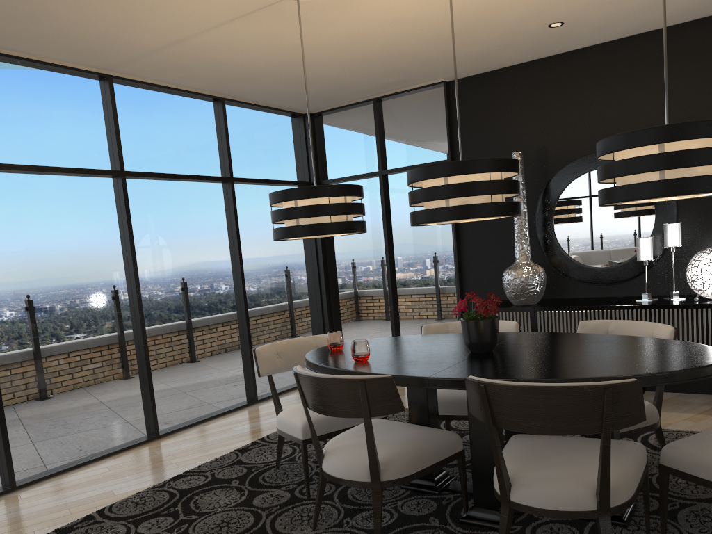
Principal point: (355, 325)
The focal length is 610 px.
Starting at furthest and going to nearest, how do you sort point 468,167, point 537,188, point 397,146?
point 397,146 > point 537,188 > point 468,167

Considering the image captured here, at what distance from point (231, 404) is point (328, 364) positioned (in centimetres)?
265

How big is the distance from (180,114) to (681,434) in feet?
14.4

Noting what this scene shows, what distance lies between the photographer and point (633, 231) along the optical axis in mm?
4792

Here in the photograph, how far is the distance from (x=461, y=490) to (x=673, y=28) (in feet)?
12.2

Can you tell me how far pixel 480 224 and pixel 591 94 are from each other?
1347mm

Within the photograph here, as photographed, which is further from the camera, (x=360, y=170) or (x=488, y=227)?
(x=360, y=170)

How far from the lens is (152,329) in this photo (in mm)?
4802

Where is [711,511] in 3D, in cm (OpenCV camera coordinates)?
(160, 84, 276)

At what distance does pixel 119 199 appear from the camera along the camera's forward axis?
180 inches

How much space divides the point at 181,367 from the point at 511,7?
3.55m

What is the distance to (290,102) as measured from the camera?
18.8ft

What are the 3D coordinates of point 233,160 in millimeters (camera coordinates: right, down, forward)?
(-1100, -1484, 5503)

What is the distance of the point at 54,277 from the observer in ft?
13.6

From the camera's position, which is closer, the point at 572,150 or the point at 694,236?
the point at 694,236

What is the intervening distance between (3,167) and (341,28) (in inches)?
90.6

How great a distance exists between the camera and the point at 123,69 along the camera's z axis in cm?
437

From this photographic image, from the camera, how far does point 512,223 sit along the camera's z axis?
5.33 metres

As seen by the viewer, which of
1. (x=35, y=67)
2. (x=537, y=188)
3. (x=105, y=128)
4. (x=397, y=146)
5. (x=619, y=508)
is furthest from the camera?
(x=397, y=146)

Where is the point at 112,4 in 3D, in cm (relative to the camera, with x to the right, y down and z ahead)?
(-130, -172, 328)

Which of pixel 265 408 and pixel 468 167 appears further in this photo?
pixel 265 408

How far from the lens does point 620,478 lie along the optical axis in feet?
7.43

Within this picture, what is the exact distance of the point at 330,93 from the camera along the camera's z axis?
5.53 metres
